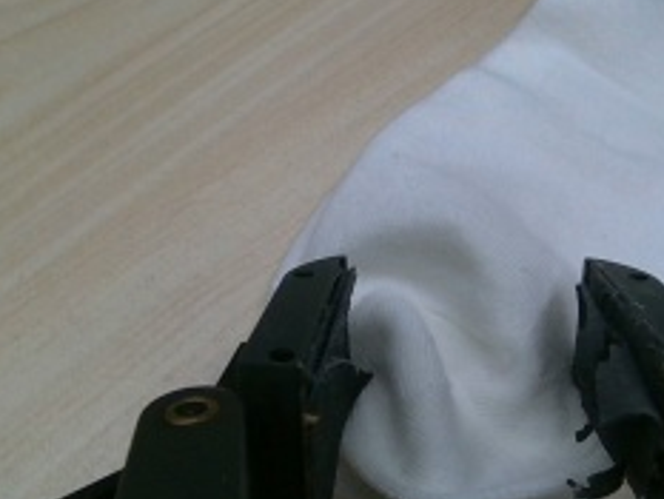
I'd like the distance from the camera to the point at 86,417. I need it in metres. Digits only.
0.114

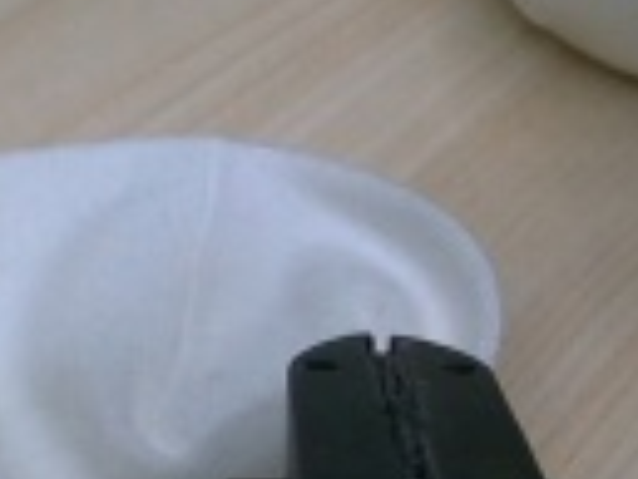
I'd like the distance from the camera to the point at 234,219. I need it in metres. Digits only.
0.129

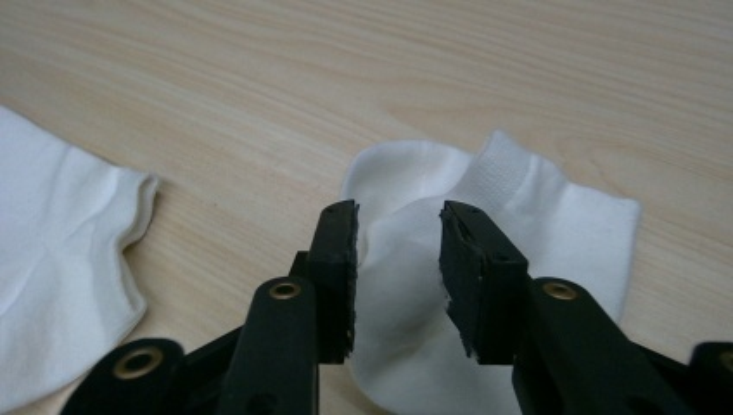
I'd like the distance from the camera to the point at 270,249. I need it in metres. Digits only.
0.142

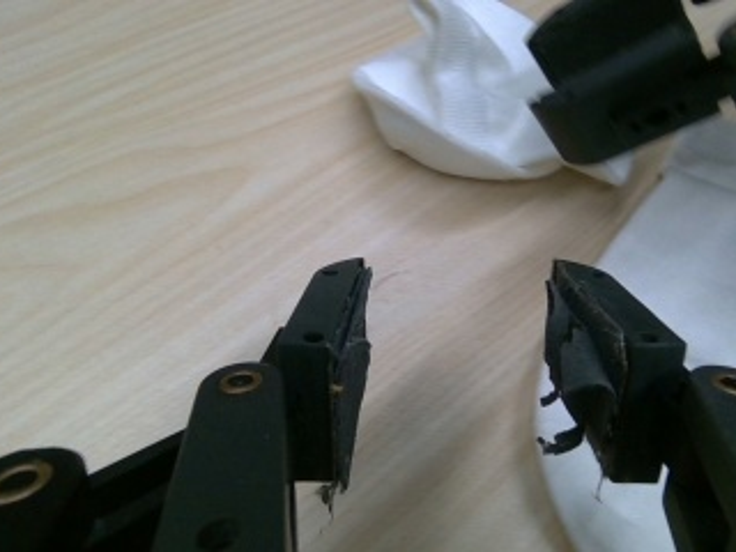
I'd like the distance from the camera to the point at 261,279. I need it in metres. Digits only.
0.143

